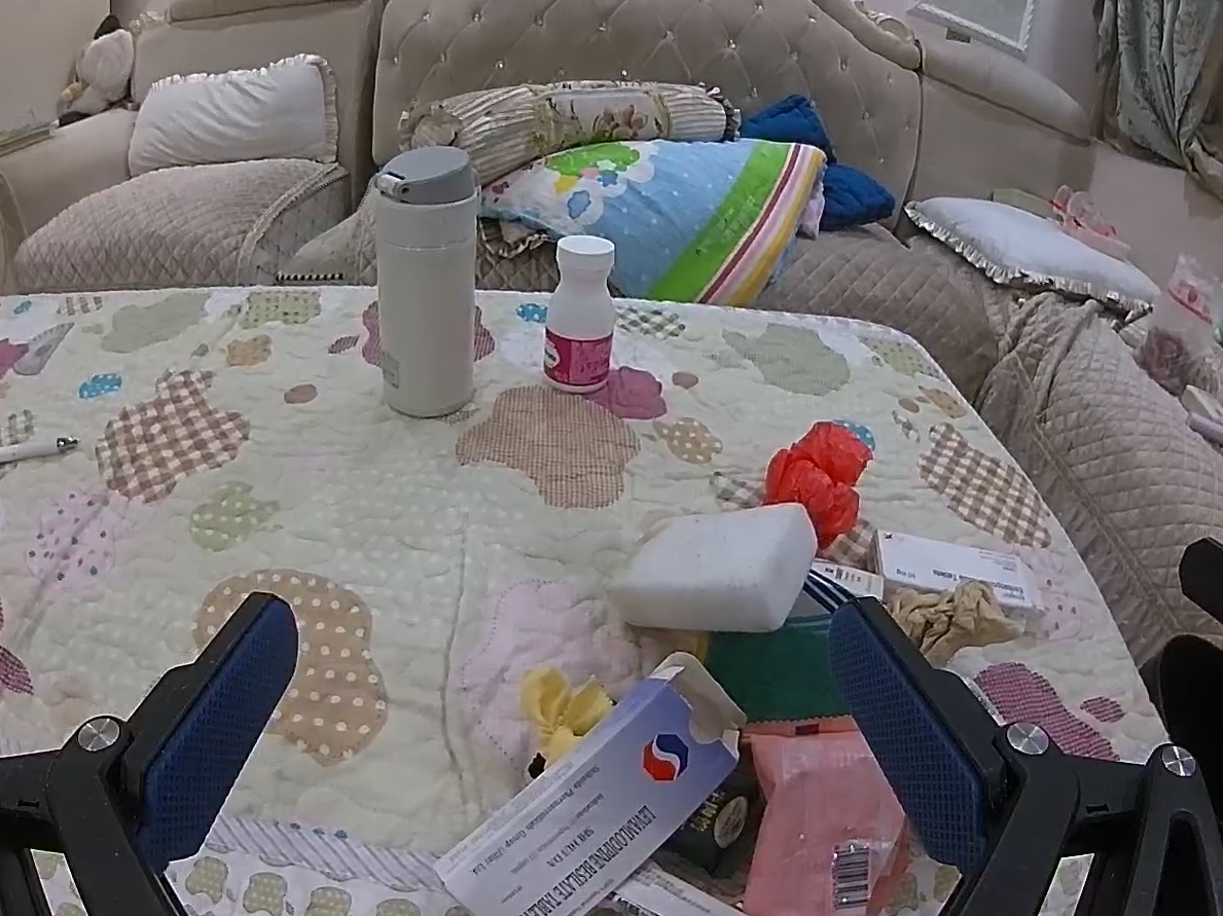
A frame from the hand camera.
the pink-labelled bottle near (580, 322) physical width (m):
0.05
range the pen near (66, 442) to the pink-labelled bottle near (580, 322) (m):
0.39
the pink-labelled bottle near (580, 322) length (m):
0.11
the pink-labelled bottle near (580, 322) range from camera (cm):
43
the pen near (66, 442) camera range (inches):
14
